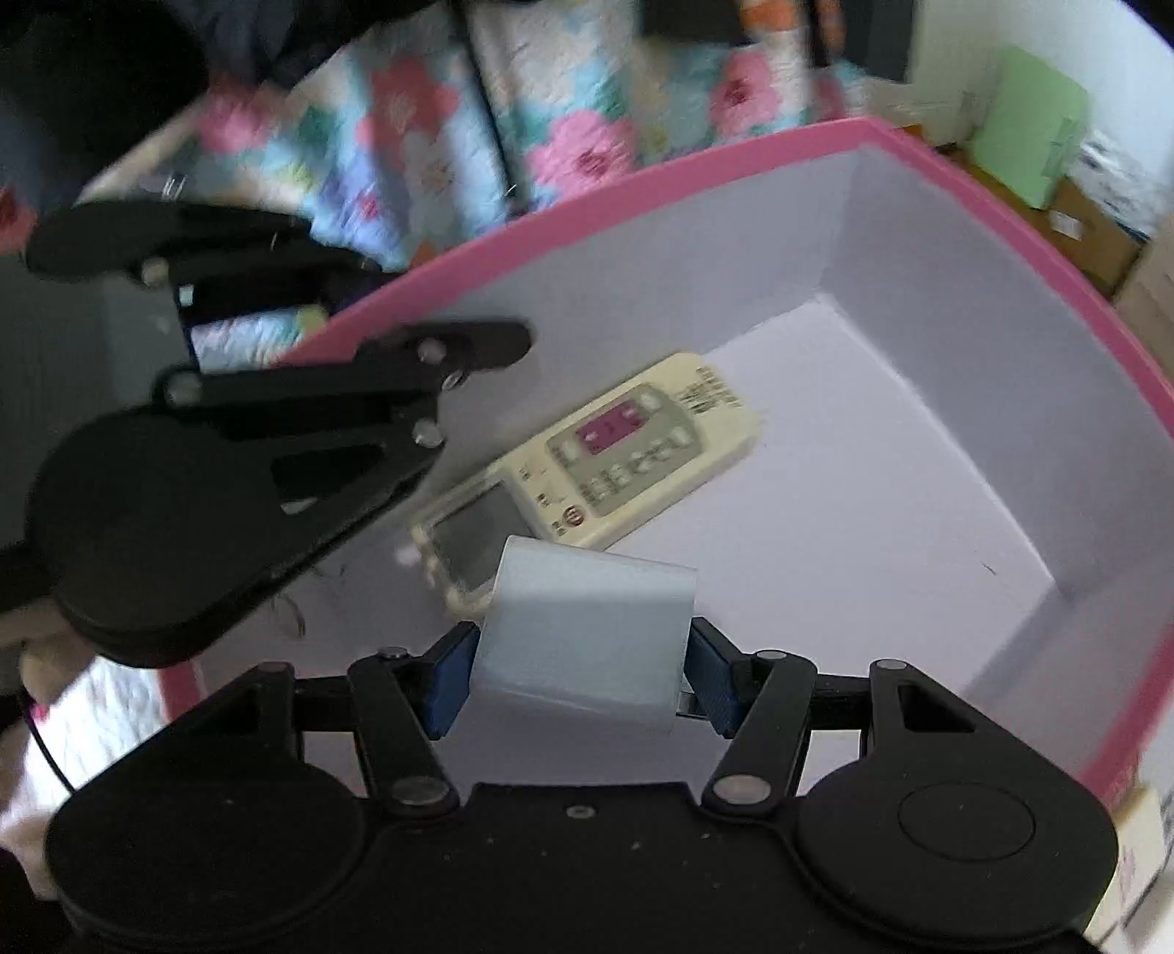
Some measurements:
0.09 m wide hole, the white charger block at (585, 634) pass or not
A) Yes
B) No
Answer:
A)
